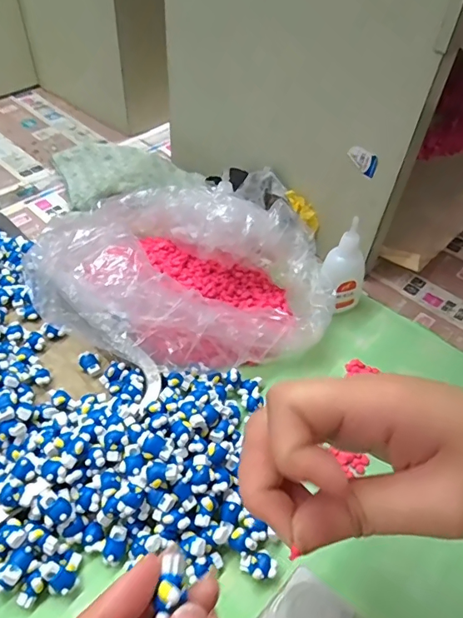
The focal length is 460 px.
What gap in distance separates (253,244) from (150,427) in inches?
6.89

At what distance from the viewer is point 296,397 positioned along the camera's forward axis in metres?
0.166

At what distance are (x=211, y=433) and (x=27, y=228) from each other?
0.323 metres

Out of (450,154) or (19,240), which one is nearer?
(19,240)

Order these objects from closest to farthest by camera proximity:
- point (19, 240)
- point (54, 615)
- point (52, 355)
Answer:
point (54, 615) → point (52, 355) → point (19, 240)

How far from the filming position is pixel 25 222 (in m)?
0.505

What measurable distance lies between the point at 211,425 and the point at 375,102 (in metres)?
0.295

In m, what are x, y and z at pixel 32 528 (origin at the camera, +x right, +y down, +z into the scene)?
(-0.117, 0.129, 0.272)

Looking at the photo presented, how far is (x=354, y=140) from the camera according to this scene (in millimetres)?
436

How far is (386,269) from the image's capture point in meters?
0.468

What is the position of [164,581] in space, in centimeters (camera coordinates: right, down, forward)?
(-2.4, 9.6, 16.3)

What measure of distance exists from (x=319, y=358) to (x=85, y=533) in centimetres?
21.5

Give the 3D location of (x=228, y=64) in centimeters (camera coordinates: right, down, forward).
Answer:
(-0.3, -25.0, 47.3)

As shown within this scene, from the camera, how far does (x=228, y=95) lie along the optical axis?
0.500 meters

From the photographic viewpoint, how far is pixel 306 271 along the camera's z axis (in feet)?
1.339

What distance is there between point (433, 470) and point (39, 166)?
56.7 cm

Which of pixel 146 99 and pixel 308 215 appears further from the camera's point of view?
pixel 146 99

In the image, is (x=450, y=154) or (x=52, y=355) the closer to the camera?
(x=52, y=355)

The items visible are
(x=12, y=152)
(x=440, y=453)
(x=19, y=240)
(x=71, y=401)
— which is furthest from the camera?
(x=12, y=152)

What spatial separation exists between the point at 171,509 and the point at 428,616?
16.2 cm

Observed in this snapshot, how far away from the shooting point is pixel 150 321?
13.71 inches

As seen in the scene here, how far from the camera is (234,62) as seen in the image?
0.467 metres

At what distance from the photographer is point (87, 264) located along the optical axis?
1.097 feet
